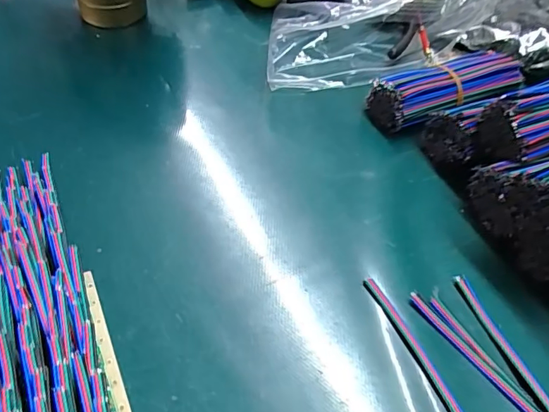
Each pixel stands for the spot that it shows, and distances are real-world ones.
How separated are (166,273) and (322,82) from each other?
211 millimetres

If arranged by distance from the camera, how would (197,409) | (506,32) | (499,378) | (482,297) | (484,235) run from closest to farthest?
(197,409) < (499,378) < (482,297) < (484,235) < (506,32)

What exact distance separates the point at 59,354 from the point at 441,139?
27.4cm

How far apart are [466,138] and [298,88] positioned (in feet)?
0.436

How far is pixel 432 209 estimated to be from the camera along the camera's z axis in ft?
1.057

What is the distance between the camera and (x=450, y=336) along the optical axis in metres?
0.265

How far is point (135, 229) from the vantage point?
0.945 ft

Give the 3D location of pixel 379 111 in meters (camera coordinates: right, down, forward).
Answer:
(0.077, -0.071, 0.363)

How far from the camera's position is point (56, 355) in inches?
7.86

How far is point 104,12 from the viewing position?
1.327 feet

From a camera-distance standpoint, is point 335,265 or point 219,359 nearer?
point 219,359

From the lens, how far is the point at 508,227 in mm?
301

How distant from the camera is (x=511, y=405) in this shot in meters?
0.246

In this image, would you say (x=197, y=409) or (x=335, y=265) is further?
(x=335, y=265)

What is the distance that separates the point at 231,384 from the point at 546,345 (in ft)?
0.553

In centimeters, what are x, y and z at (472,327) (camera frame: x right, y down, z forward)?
(10.5, 6.7, 27.1)

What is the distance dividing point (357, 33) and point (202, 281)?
281 mm

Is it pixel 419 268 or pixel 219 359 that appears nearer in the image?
pixel 219 359

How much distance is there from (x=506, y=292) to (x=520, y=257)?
0.087 ft

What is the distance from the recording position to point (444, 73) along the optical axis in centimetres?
35.1

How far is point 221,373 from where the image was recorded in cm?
23.8

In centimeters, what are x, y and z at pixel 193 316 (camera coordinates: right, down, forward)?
(-4.7, 6.2, 25.5)

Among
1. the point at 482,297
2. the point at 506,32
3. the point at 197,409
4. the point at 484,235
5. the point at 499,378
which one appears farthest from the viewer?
the point at 506,32
